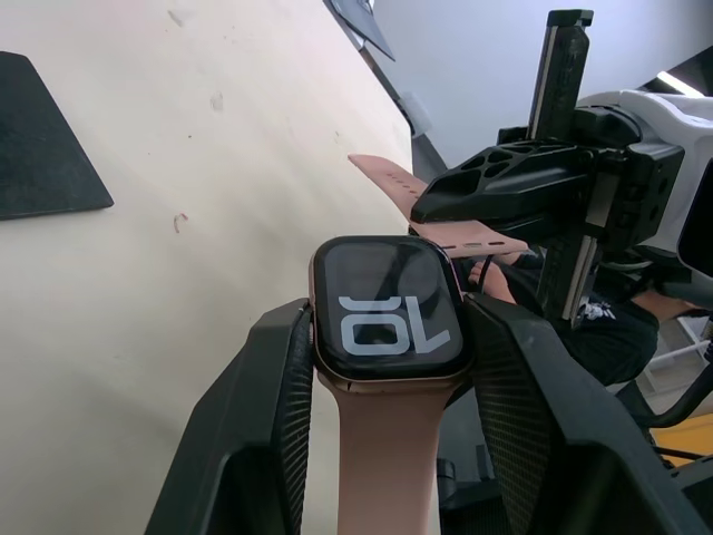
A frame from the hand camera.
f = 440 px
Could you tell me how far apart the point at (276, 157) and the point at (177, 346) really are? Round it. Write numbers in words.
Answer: sixteen centimetres
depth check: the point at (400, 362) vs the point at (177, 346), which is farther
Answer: the point at (177, 346)
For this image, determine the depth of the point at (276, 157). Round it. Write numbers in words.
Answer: twenty-eight centimetres
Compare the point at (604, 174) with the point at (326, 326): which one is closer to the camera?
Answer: the point at (326, 326)
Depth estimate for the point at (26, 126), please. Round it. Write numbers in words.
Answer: fourteen centimetres
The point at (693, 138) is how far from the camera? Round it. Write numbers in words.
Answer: fourteen centimetres
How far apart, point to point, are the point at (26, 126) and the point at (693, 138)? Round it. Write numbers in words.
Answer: twenty-two centimetres
